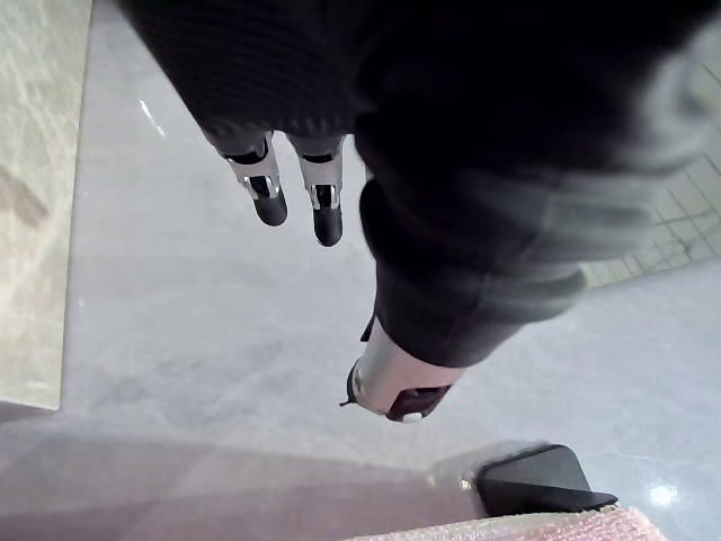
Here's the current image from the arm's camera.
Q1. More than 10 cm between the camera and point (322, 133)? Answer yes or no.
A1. no

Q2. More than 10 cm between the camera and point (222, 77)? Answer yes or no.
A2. no

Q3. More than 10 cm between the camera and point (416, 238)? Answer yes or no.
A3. no

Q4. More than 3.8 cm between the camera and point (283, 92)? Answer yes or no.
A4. yes

